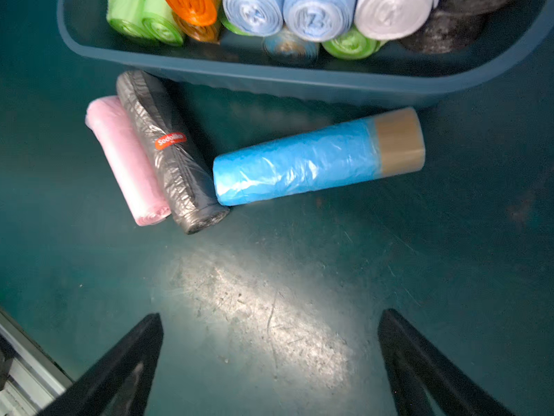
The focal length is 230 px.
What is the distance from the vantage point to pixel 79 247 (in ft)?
0.874

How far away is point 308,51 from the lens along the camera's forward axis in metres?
0.192

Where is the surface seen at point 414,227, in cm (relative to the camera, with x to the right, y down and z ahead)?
(10.6, 1.4, 19.1)

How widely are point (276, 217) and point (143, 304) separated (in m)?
0.172

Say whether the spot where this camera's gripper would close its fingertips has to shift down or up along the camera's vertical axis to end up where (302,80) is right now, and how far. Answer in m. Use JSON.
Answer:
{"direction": "up", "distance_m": 0.120}

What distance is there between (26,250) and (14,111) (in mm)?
189

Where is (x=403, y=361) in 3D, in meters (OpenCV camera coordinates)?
(0.043, 0.049, 0.086)

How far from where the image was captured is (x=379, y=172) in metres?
0.168

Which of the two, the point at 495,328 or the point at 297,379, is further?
the point at 297,379

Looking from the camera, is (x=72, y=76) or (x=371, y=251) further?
(x=72, y=76)

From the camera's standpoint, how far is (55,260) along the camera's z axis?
275mm

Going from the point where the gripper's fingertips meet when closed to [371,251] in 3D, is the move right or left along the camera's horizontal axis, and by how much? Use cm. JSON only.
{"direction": "right", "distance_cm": 7.8}

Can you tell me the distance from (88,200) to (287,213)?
0.246 m

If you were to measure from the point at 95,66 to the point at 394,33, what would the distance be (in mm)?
333

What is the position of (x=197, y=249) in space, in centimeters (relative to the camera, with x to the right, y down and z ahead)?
(-8.2, 3.9, 23.1)

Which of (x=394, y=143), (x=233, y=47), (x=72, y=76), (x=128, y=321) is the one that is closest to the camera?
(x=394, y=143)

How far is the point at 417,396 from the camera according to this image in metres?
0.085

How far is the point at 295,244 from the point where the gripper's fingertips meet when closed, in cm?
11.7

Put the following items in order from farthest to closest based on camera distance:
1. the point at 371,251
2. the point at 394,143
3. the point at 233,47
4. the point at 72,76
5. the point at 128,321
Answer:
the point at 72,76, the point at 128,321, the point at 233,47, the point at 371,251, the point at 394,143

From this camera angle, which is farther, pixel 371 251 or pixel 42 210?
pixel 42 210

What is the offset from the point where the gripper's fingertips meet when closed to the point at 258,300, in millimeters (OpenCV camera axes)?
(-15, 31, 120)

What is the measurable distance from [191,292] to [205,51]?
23.1 cm

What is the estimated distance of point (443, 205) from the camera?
0.187 meters

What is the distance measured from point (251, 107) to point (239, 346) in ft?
0.692

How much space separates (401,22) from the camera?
5.84 inches

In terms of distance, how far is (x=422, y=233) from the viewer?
0.190 m

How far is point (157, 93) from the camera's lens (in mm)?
209
